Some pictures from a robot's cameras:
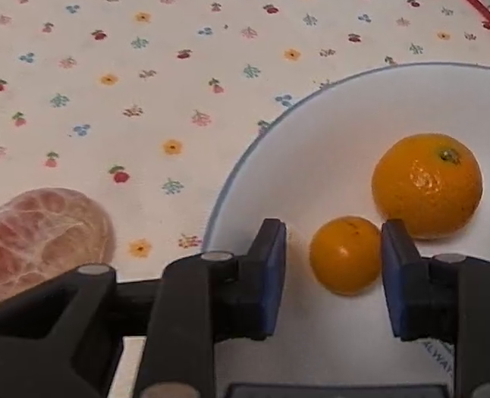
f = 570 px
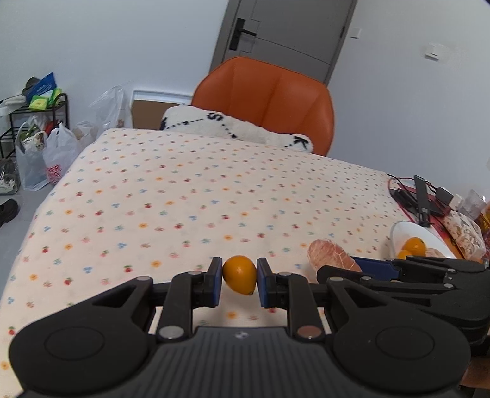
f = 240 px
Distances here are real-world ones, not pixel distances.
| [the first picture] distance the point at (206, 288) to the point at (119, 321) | 1.8 centimetres |
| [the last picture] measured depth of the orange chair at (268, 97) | 76.2 centimetres |
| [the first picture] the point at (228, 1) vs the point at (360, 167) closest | the point at (360, 167) |
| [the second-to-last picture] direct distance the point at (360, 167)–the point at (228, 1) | 13.6 centimetres |
